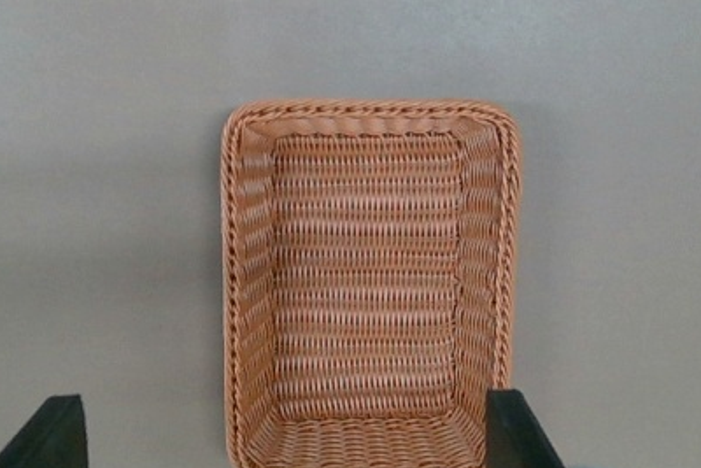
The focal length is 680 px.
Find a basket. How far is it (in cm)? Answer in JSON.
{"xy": [372, 211], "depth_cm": 60.4}
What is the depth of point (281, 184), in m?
0.605
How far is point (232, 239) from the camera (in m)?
0.564
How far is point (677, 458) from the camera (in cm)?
63.0
